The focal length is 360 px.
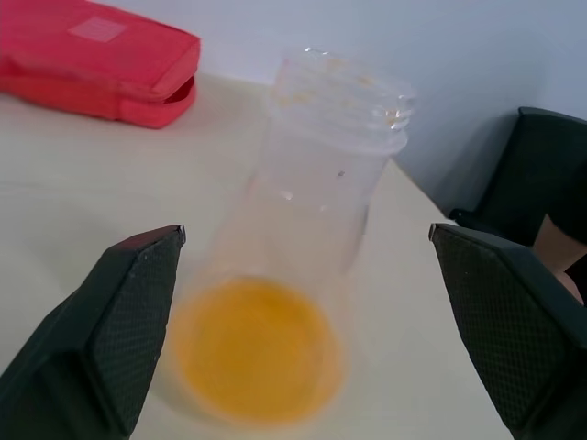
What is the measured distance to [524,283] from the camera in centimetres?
6.5

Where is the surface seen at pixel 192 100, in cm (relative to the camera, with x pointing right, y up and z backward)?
(-13.3, 17.0, -51.0)

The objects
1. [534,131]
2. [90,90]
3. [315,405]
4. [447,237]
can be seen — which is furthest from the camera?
[534,131]

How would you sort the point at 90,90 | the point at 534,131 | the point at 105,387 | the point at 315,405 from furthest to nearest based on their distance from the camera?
the point at 534,131 → the point at 90,90 → the point at 315,405 → the point at 105,387

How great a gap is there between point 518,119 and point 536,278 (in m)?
0.953

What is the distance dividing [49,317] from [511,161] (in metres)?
0.979

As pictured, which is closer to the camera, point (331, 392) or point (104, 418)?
point (104, 418)

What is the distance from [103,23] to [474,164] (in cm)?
90.1

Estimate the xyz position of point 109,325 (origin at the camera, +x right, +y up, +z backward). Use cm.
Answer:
(-3.0, -1.8, -6.1)

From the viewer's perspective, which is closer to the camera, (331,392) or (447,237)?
(447,237)

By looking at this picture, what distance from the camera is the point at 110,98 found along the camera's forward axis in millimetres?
411

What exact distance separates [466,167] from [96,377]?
3.483ft

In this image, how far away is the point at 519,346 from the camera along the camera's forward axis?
0.065m

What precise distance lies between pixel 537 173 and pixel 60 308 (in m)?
0.979

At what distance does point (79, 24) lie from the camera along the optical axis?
0.459m

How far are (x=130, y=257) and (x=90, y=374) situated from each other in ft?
0.074

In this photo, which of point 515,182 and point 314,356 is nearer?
point 314,356

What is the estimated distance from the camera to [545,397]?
6.0 centimetres

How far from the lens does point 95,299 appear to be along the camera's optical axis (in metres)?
0.062

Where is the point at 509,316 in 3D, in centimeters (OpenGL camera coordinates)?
(4.2, -1.8, -6.8)

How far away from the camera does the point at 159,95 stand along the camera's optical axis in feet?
1.374

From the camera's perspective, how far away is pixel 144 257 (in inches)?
2.94

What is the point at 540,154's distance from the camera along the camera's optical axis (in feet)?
2.661
